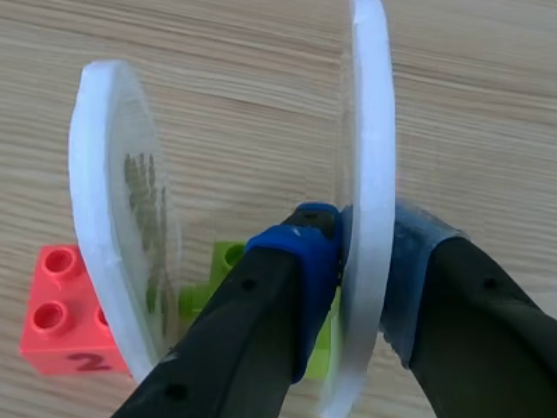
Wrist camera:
what is distance between the spot at pixel column 472, row 161 and the spot at pixel column 63, row 62
(1) 8.5 cm (2) 16.7 cm
(2)
The spot at pixel column 472, row 161 is how far from the camera?
(1) 38.1 cm (2) 20.2 cm (3) 135.7 cm (4) 71.9 cm
(2)
does the spot at pixel column 408, row 59 sit closer to the lens than the spot at pixel column 97, row 322 does
(1) No (2) Yes
(1)
How much distance separates the camera from the spot at pixel column 264, row 9?
(1) 5.9 cm (2) 12.1 cm (3) 24.7 cm
(3)
From where this photo was taken, how far away is the spot at pixel column 63, row 62?
(1) 72.5 cm (2) 22.6 cm (3) 40.5 cm
(2)
